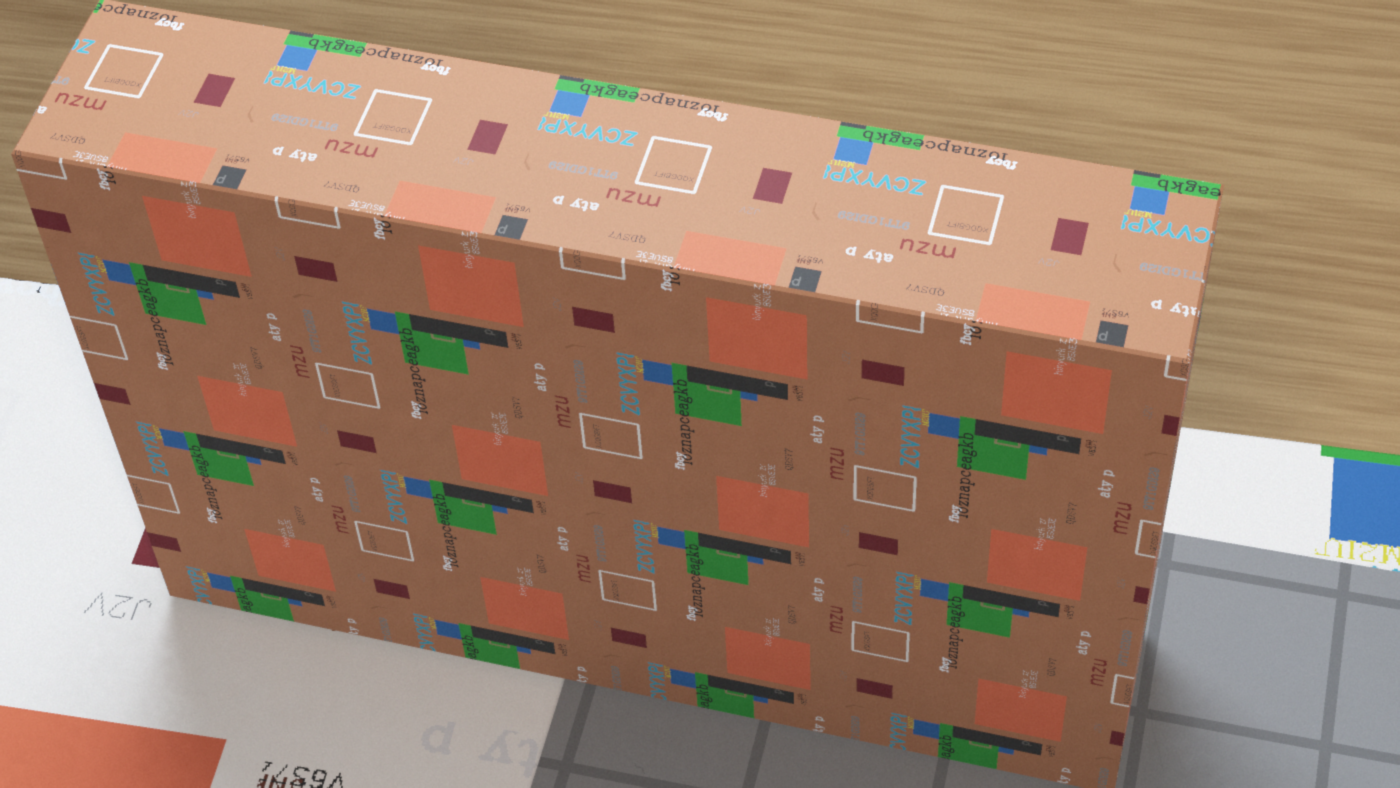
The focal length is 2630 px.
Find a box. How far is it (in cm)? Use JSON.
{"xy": [631, 379], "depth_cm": 64.7}
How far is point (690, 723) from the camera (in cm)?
76.2
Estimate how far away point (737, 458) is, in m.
0.661
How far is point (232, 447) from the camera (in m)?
0.720
